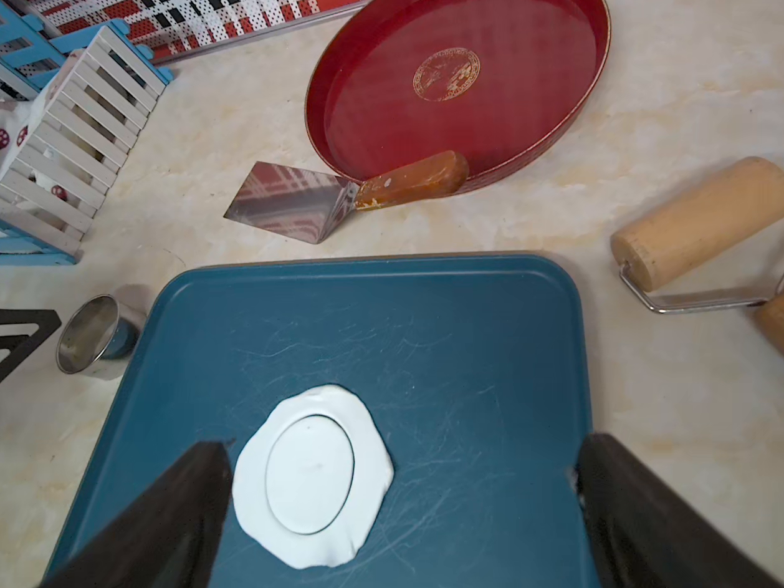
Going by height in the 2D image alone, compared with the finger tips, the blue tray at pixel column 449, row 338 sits higher.
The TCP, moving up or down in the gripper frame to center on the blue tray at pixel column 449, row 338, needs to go 10.5cm down.
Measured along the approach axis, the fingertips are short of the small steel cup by 23.9cm.
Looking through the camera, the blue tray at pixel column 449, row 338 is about 29.2cm away.
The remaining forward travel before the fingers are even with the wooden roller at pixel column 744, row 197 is 16.3cm.
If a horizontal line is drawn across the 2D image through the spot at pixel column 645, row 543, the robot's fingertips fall above it.
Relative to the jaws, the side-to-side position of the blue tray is 3.5cm right.
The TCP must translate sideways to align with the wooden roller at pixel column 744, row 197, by 19.9cm right.
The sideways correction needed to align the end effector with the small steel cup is 27.5cm left.
